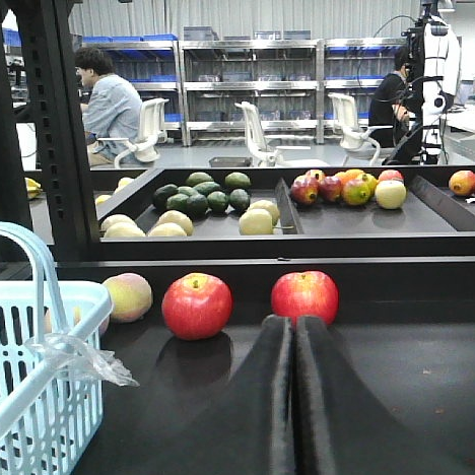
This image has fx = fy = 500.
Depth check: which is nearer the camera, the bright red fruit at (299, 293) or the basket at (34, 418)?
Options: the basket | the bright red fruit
the basket
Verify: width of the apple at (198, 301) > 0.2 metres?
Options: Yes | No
No
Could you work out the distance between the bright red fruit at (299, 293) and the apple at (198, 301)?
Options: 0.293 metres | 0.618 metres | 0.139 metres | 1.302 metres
0.139 metres
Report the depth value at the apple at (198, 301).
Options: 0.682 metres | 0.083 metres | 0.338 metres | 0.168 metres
0.682 metres
